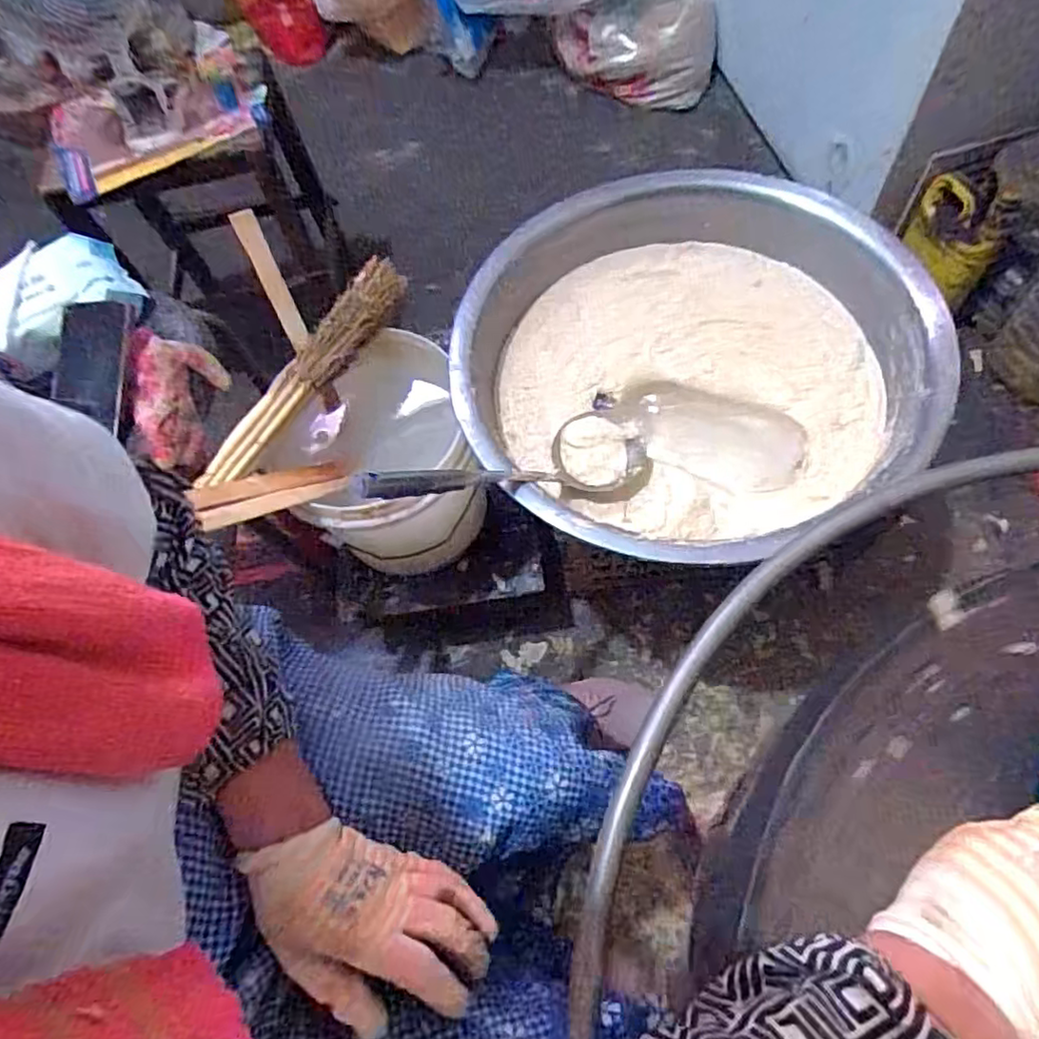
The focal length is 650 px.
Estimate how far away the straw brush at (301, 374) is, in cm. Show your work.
Edge pixels: (392, 262), (211, 487)
True size parallel to the image plane ≈ 33.5 cm
Size in pixels = √((392 - 211)² + (487 - 262)²) = 289 px
Depth = focal length × true size / size in pixels = 650 × 33.5 / 289 = 75.3 cm
